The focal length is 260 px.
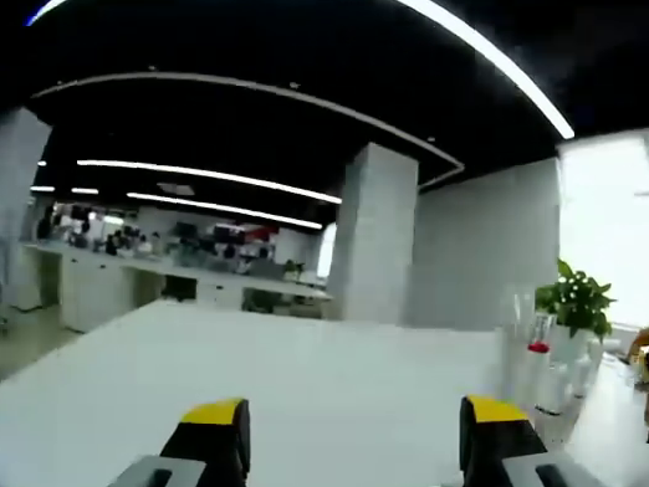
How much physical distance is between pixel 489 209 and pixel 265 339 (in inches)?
117.84

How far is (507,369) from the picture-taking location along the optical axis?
0.183 m

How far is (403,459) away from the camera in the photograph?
0.599 ft

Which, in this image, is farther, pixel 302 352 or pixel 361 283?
pixel 361 283

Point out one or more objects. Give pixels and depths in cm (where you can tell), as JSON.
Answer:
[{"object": "white table", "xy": [187, 364], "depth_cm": 33.9}, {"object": "potted plant", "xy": [578, 302]}]

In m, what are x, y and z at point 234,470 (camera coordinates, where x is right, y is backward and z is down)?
(-0.031, -0.056, 0.068)

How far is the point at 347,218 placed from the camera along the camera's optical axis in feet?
10.087

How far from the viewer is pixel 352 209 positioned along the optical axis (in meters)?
2.986

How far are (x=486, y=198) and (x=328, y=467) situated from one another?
3297 millimetres

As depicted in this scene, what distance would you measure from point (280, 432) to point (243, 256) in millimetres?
4695

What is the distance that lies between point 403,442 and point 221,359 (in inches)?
12.46

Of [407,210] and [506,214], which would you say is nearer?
[506,214]

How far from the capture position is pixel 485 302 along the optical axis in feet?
7.898

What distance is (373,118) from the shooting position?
2.580 metres

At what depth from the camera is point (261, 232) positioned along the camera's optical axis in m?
4.847

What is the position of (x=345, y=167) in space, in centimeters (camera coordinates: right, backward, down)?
(28.3, -376.6, -112.9)

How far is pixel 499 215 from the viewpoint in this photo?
8.170ft

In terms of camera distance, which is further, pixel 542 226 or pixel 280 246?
pixel 280 246
